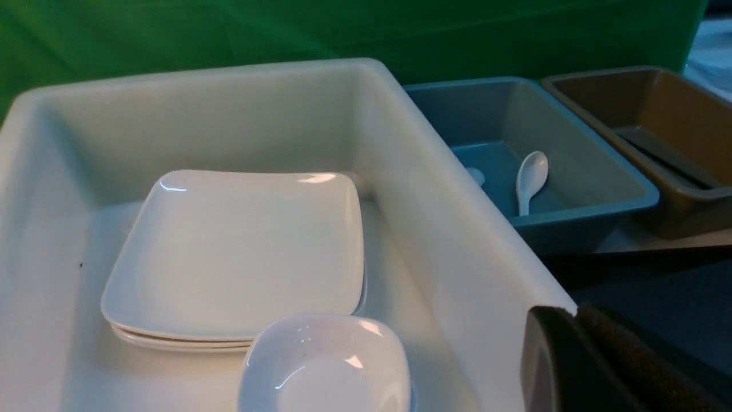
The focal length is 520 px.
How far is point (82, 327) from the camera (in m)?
0.487
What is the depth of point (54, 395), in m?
0.427
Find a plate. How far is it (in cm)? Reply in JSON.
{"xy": [241, 252], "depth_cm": 54.9}
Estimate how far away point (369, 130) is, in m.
0.627
